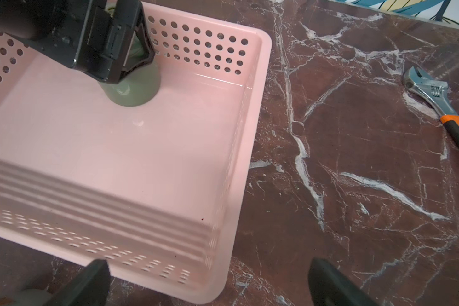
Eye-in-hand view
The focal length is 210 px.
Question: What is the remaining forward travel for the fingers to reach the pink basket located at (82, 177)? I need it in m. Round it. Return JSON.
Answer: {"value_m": 0.15}

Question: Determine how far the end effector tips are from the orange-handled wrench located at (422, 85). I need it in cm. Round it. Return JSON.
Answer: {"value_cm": 41}

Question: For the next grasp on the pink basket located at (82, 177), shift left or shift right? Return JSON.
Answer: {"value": "left"}

